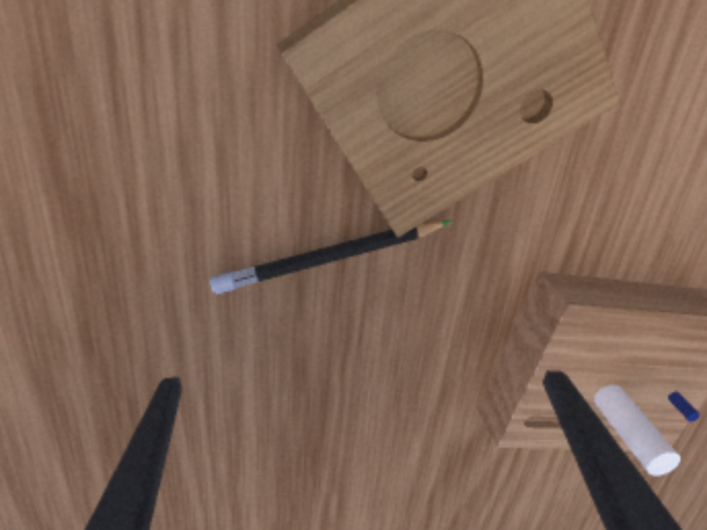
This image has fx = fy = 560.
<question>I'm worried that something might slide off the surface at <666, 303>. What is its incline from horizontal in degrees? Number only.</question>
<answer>89</answer>
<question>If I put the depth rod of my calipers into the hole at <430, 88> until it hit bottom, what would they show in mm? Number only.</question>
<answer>5</answer>
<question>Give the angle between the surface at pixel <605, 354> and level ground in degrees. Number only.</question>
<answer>0</answer>
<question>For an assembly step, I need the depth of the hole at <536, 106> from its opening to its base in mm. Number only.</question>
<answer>6</answer>
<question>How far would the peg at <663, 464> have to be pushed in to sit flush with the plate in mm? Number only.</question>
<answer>42</answer>
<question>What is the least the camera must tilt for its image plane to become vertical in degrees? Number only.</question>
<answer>57</answer>
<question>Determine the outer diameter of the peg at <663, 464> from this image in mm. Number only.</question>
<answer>15</answer>
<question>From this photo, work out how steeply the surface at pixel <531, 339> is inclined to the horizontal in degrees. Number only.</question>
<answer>90</answer>
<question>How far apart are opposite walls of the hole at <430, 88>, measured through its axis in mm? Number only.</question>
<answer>38</answer>
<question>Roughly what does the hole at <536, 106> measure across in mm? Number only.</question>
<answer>12</answer>
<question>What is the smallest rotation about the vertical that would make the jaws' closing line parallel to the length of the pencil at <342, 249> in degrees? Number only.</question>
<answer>12</answer>
